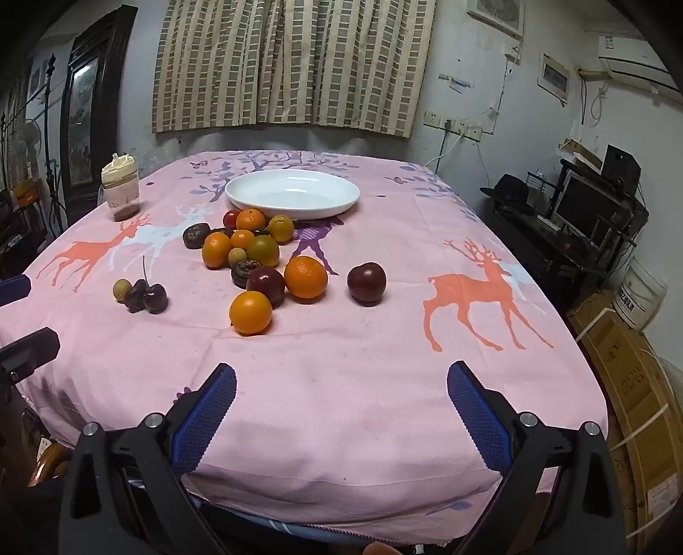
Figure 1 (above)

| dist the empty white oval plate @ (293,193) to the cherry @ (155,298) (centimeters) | 37 |
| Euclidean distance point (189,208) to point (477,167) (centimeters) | 144 |
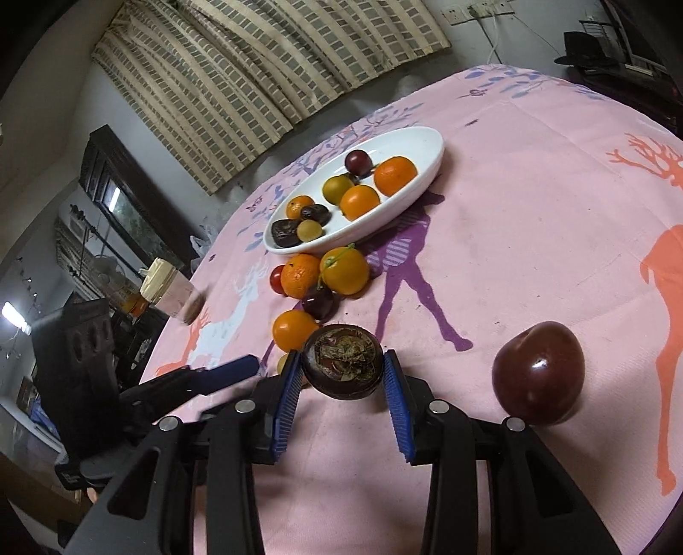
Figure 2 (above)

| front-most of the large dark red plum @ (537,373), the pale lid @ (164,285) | large dark red plum |
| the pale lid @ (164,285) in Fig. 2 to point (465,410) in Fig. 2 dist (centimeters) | 46 |
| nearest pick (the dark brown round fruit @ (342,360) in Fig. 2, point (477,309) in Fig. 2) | dark brown round fruit @ (342,360) in Fig. 2 |
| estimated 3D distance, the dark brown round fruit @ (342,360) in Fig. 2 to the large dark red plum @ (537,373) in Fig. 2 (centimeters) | 8 |
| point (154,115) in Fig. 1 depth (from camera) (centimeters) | 94 |
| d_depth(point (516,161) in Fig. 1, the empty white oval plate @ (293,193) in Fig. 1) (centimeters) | 66 |
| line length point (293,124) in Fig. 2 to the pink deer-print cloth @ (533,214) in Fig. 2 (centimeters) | 107 |
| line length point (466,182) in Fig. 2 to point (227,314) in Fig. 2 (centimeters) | 33 |
